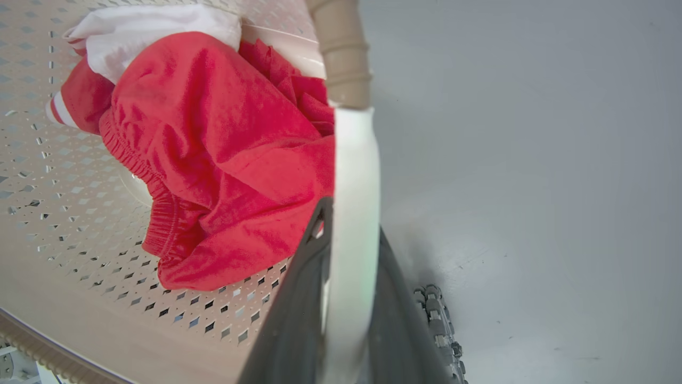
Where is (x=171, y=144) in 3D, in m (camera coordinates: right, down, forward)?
(-0.127, -0.034, 0.198)

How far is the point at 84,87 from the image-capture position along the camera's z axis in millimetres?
219

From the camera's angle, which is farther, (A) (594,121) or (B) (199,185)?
(A) (594,121)

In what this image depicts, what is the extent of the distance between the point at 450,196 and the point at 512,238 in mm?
133

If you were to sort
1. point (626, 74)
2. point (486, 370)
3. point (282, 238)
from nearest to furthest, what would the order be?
point (282, 238) < point (626, 74) < point (486, 370)

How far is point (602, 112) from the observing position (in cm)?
39.0

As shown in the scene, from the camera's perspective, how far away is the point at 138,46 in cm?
22.6

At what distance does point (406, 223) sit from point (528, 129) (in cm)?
25.3

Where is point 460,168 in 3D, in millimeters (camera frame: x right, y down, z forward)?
(210, -35, 453)

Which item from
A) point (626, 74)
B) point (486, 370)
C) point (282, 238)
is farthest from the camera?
point (486, 370)

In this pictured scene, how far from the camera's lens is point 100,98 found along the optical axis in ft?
0.734

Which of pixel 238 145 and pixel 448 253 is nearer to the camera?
pixel 238 145

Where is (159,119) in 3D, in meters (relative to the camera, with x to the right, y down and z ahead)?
(-0.134, -0.052, 0.195)

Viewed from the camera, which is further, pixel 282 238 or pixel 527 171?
pixel 527 171

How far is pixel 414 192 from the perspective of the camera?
1.561 ft

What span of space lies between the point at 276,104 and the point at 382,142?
0.296 m

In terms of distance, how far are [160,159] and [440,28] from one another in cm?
43.9

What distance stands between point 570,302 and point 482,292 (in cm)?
15.3

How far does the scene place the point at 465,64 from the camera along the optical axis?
1.379ft

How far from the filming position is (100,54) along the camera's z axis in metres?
0.217

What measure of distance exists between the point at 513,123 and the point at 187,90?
0.460m

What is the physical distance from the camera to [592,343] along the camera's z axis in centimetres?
46.7

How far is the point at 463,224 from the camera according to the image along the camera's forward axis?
472 millimetres
